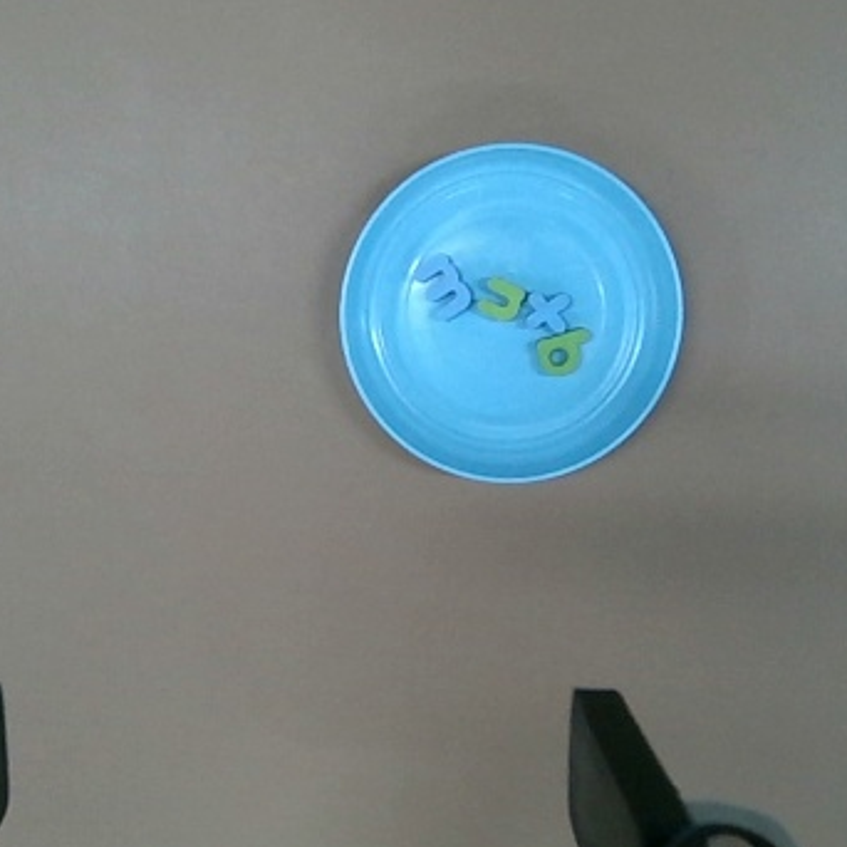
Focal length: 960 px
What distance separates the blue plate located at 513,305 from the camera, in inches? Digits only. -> 22.8
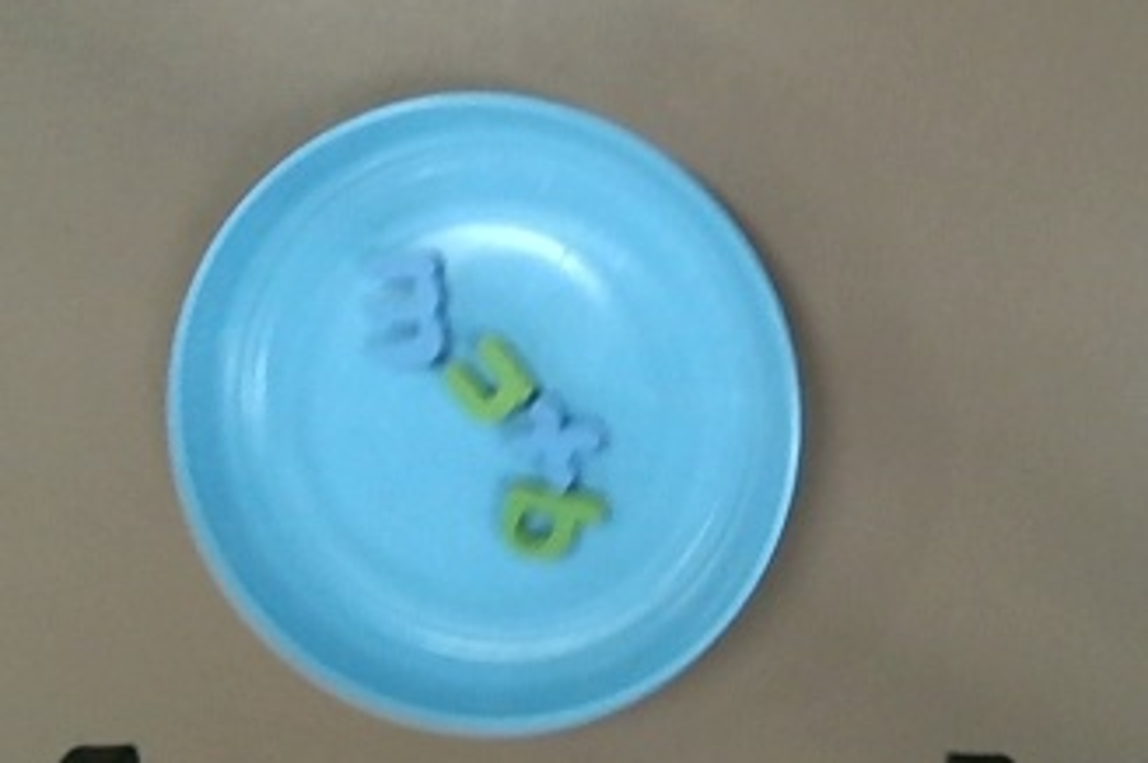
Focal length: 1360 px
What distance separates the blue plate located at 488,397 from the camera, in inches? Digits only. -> 17.1
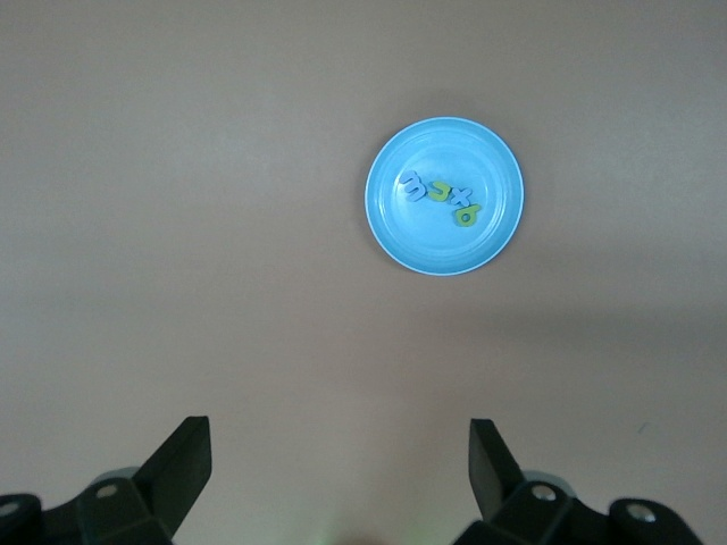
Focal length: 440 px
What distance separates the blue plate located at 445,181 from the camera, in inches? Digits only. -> 22.6
